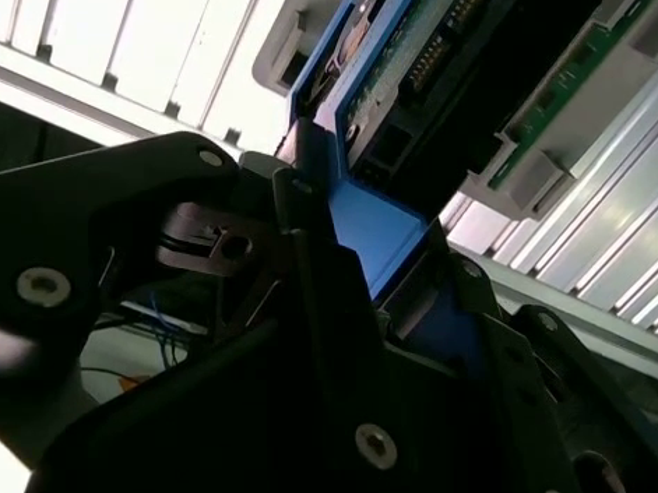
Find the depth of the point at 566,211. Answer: 38.4 cm
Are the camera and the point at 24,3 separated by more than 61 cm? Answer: Nope
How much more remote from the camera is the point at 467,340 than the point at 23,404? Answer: 3.5 cm
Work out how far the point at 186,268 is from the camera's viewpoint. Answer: 10.6 cm
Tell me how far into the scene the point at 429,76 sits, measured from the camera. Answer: 11.9 cm
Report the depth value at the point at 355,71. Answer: 15.8 cm
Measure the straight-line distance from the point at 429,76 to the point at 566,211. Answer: 30.1 cm
